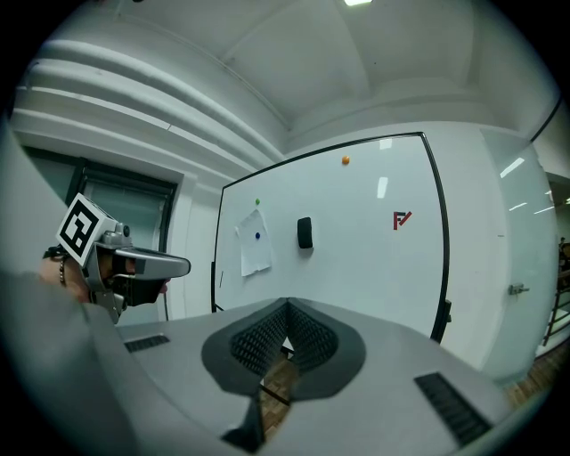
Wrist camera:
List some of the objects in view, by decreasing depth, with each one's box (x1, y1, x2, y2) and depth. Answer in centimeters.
1. white paper sheet: [235, 209, 272, 276]; 66.0 cm
2. black whiteboard eraser: [297, 217, 313, 248]; 48.6 cm
3. whiteboard: [212, 133, 449, 337]; 41.3 cm

